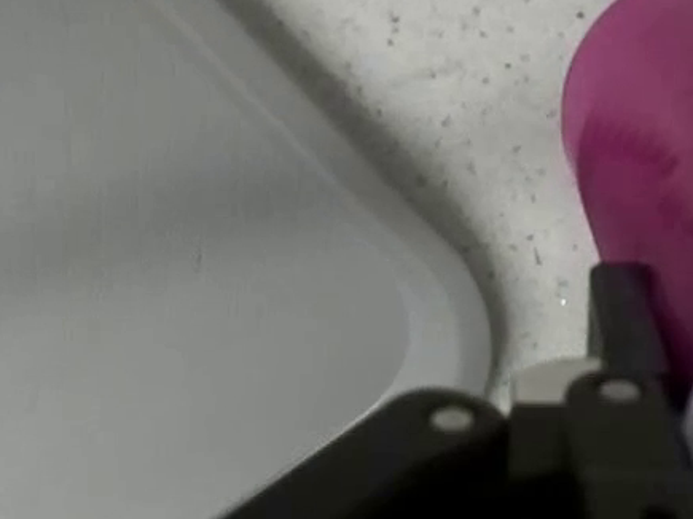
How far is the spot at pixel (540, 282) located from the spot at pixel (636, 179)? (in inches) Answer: approx 5.6 inches
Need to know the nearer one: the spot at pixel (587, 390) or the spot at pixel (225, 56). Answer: The spot at pixel (587, 390), by the look of it.
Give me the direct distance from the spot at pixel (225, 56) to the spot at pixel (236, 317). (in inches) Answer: Just about 2.9 inches.
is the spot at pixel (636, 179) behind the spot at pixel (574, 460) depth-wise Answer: Yes.
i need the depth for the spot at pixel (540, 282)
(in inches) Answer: Maybe 12.4 inches.
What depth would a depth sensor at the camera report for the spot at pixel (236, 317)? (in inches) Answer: Close to 12.3 inches.
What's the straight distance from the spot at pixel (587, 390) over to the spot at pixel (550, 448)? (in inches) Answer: roughly 0.3 inches
